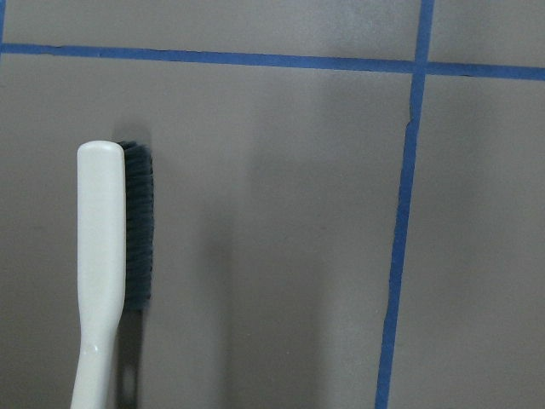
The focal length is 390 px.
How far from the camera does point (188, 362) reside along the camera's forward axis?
0.356m

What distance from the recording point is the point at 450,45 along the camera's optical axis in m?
0.316

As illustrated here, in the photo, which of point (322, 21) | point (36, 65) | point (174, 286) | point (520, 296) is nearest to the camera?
point (520, 296)

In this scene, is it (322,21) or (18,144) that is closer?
(322,21)

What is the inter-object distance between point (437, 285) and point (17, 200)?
398 mm

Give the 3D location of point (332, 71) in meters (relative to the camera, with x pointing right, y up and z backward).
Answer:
(0.050, 0.112, -0.333)

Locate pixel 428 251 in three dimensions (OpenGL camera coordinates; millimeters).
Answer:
(126, -39, -319)

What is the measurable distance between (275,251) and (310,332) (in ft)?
0.246

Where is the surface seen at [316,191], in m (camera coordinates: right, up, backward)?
(0.036, 0.010, -0.336)

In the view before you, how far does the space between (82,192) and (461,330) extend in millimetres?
330

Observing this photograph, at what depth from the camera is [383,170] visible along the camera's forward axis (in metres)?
0.326

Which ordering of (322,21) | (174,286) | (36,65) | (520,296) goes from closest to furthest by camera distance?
(520,296), (322,21), (174,286), (36,65)

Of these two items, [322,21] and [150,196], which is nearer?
[322,21]

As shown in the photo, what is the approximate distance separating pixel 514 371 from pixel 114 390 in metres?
0.347

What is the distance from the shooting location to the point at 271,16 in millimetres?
343

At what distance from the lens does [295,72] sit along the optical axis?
0.339 meters

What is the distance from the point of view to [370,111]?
0.328m

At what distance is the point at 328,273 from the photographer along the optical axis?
1.096 feet

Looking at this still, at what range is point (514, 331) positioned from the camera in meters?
0.308

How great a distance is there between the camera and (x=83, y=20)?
1.231 feet

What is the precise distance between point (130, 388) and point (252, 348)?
12.5 cm

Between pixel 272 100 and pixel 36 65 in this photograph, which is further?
pixel 36 65

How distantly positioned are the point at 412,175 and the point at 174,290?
0.759 ft
